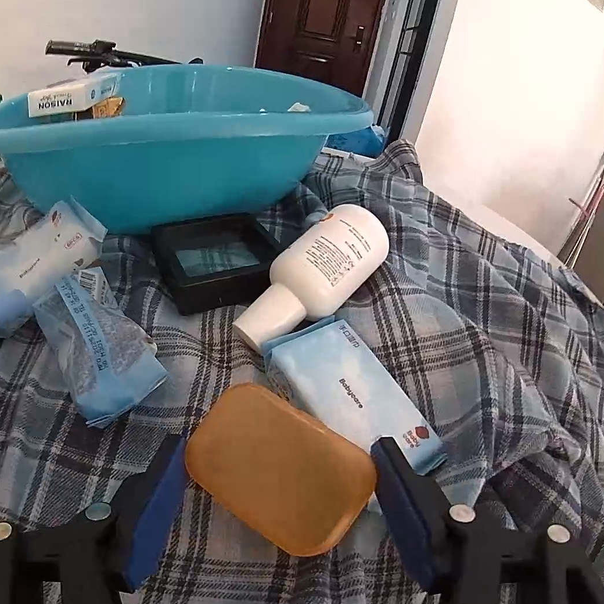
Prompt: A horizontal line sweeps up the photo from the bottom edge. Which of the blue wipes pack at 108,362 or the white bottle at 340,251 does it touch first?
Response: The blue wipes pack.

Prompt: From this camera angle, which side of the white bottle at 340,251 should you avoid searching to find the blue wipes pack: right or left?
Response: Right.

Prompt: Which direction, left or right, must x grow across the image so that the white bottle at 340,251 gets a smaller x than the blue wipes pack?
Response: Left.

